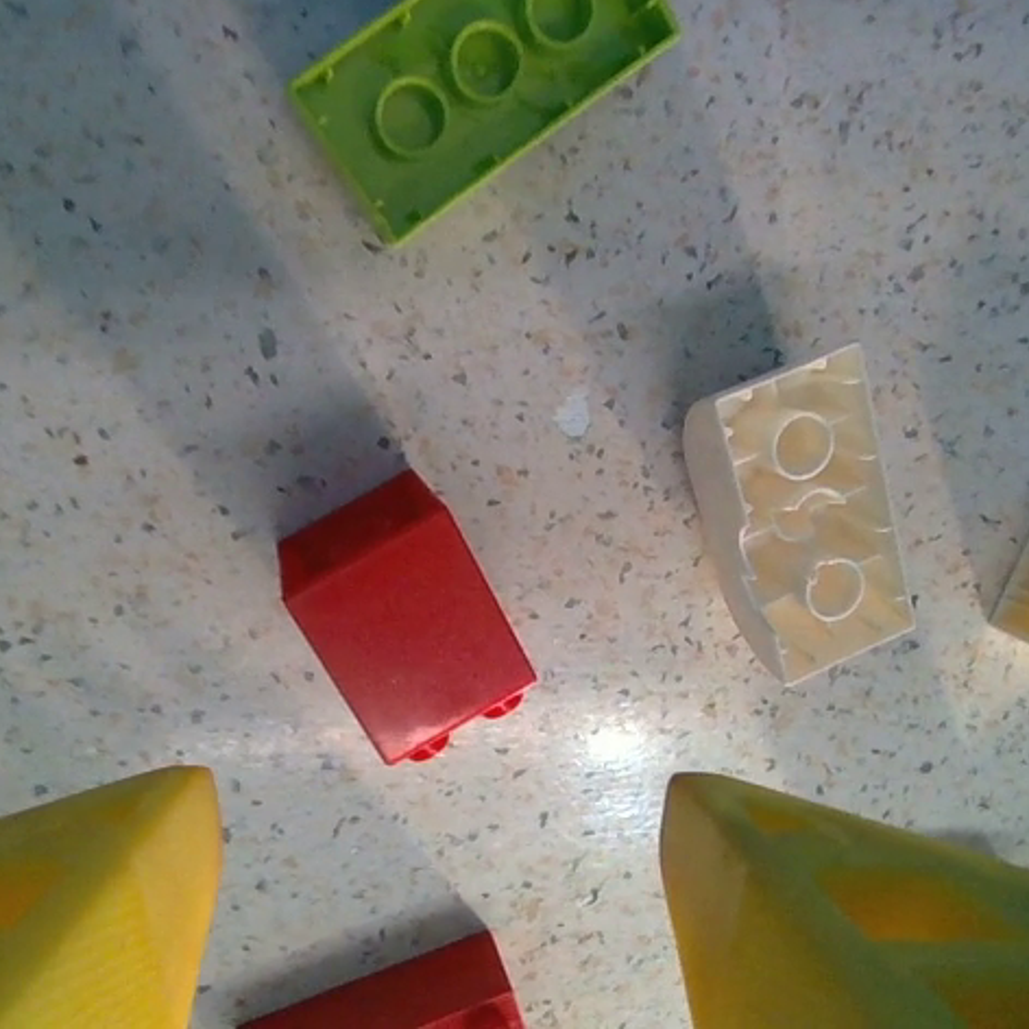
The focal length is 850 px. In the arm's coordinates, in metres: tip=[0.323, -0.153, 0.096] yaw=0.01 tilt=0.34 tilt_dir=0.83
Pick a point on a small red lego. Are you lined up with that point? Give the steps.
Small red lego: pixel (408, 615)
Going straight down, the gripper lands at: (364, 635)
Gap right in the image ≈ 0.008 m
Gap up in the image ≈ 0.004 m
Image right, in the arm's axes = (cos(yaw), sin(yaw)) = (cos(0.01), sin(0.01)) = (1.000, 0.010)
Image up, in the arm's axes = (-sin(yaw), cos(yaw)) = (-0.010, 1.000)
Move = gap right * image right + gap up * image up = 0.008 * (1.000, 0.010) + 0.004 * (-0.010, 1.000) = (0.008, 0.004) m
New position = tip + move = (0.323, -0.153) + (0.008, 0.004) = (0.331, -0.149) m
Distance to move = sqrt(0.008^2 + 0.004^2) = 0.009 m
Lined up (within 0.02 m)? 0.009 < 0.02, so yes
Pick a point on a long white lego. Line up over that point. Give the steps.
Long white lego: pixel (803, 513)
Going straight down, the gripper lands at: (364, 635)
Gap right in the image ≈ 0.089 m
Gap up in the image ≈ 0.015 m
Image right, in the arm's axes = (cos(yaw), sin(yaw)) = (cos(0.01), sin(0.01)) = (1.000, 0.010)
Image up, in the arm's axes = (-sin(yaw), cos(yaw)) = (-0.010, 1.000)
Move = gap right * image right + gap up * image up = 0.089 * (1.000, 0.010) + 0.015 * (-0.010, 1.000) = (0.089, 0.016) m
New position = tip + move = (0.323, -0.153) + (0.089, 0.016) = (0.412, -0.137) m
Distance to move = sqrt(0.089^2 + 0.016^2) = 0.090 m
Lined up before the move (within 0.02 m)? 0.090 >= 0.02, so no
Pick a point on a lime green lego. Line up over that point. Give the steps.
Lime green lego: pixel (482, 81)
Going straight down, the gripper lands at: (364, 635)
Gap right in the image ≈ 0.025 m
Gap up in the image ≈ 0.094 m
Image right, in the arm's axes = (cos(yaw), sin(yaw)) = (cos(0.01), sin(0.01)) = (1.000, 0.010)
Image up, in the arm's axes = (-sin(yaw), cos(yaw)) = (-0.010, 1.000)
Move = gap right * image right + gap up * image up = 0.025 * (1.000, 0.010) + 0.094 * (-0.010, 1.000) = (0.024, 0.094) m
New position = tip + move = (0.323, -0.153) + (0.024, 0.094) = (0.347, -0.059) m
Distance to move = sqrt(0.024^2 + 0.094^2) = 0.097 m
Lined up before the move (within 0.02 m)? 0.097 >= 0.02, so no
